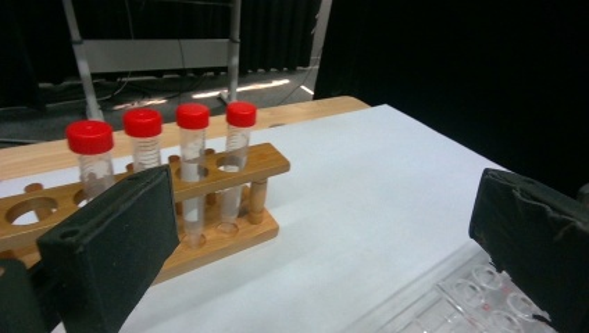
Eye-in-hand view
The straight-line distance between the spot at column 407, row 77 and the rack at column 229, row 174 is 122 cm.
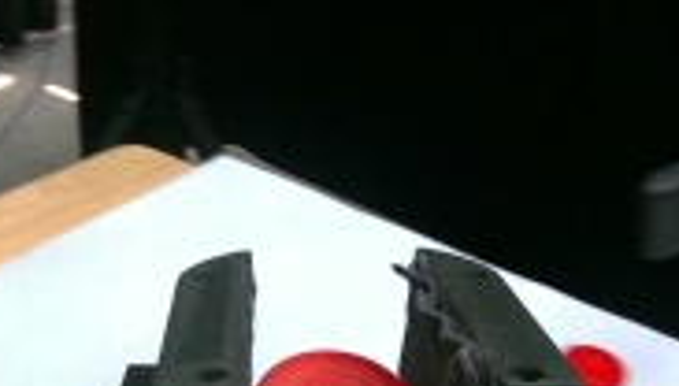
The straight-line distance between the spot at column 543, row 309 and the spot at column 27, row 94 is 201 cm.
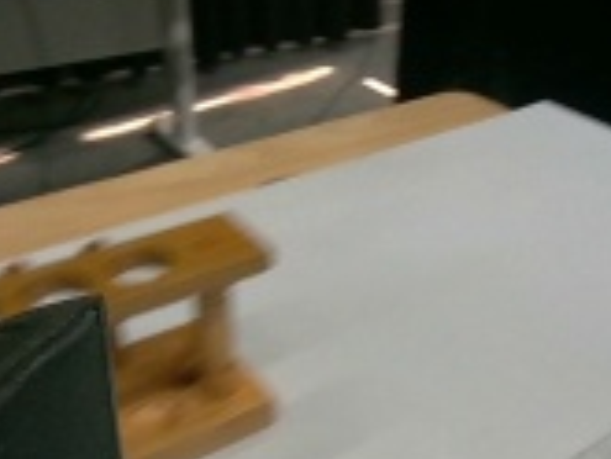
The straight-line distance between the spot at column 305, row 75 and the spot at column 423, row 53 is 88 cm.
